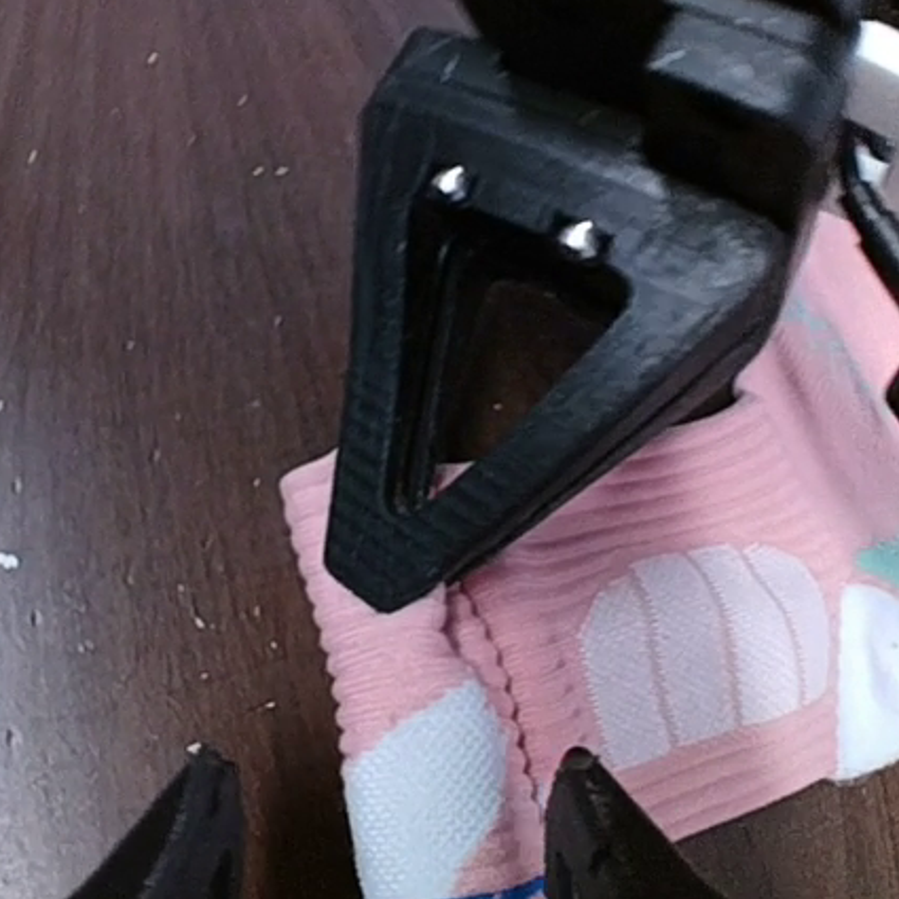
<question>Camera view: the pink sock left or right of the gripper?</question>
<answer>right</answer>
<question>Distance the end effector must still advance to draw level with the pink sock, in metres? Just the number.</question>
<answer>0.038</answer>
